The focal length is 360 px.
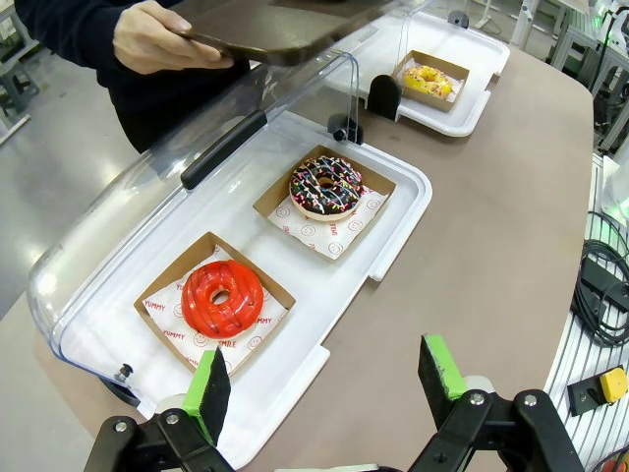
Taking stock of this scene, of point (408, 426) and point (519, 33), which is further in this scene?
point (519, 33)

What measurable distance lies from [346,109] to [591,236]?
0.62 meters

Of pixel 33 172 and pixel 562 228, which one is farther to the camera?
pixel 33 172

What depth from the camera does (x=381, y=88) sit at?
1.754ft

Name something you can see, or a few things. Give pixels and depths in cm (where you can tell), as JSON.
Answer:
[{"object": "dark tray", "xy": [285, 26]}, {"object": "red glazed donut", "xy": [222, 298], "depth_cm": 38.3}, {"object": "sprinkled donut", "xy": [326, 187], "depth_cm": 45.2}, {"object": "yellow donut", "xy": [427, 79], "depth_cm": 59.5}]

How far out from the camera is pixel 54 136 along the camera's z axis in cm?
192.5

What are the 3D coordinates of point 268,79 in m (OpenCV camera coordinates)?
(-0.047, -0.169, 0.345)

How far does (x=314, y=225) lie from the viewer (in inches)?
17.96

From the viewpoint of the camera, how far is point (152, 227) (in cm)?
25.6

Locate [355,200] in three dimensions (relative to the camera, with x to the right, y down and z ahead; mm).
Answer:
(52, -52, 447)

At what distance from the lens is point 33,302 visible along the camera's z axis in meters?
0.23

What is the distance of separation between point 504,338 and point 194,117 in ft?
1.40

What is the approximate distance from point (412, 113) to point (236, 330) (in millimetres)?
428

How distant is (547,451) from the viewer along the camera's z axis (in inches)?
2.51

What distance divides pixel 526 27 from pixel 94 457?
161.9 cm

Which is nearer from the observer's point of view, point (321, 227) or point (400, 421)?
point (400, 421)

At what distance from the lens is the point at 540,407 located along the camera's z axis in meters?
0.08

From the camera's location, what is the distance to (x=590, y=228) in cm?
63.2
